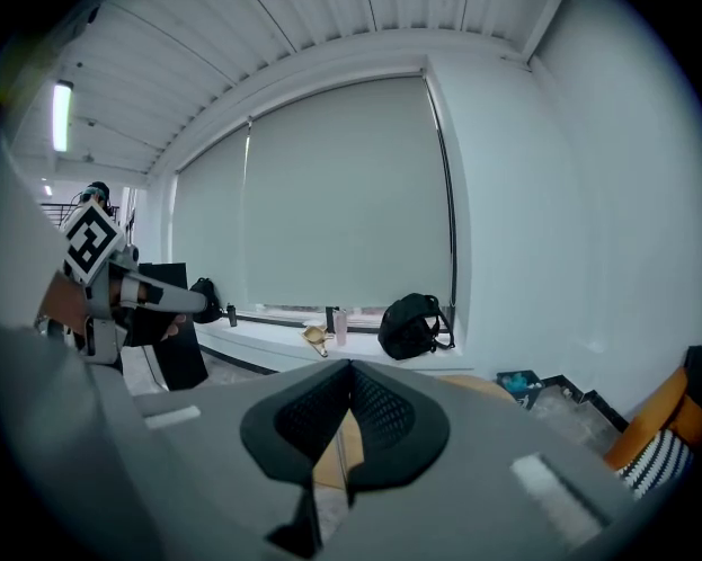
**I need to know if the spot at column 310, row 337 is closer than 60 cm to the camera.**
No.

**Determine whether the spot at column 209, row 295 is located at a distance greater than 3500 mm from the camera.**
No.

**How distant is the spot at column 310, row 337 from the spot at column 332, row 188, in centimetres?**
Approximately 110.5 cm.

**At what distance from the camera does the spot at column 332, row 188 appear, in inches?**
45.0 in from the camera.

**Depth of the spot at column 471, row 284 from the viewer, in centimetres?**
Its depth is about 80.8 cm.

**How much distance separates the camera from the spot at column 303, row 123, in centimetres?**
That's 111.0 cm.

